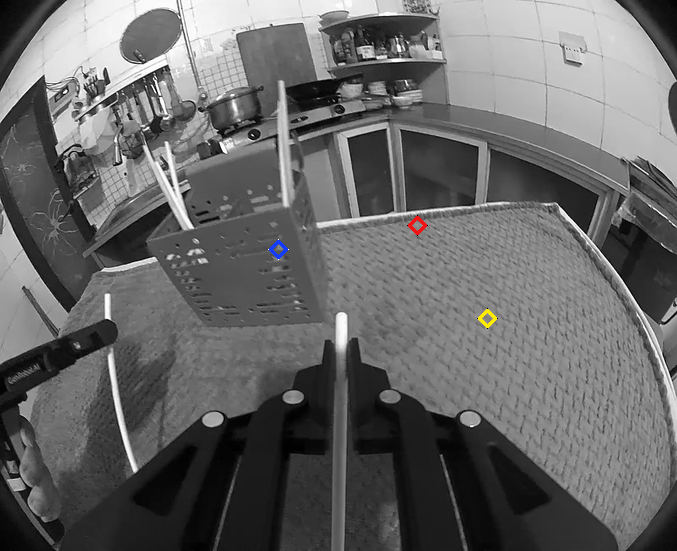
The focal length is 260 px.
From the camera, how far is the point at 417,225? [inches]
13.9 inches
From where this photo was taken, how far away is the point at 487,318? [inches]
8.9 inches
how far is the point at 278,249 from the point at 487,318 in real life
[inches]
8.0 inches
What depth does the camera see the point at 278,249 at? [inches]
7.9 inches
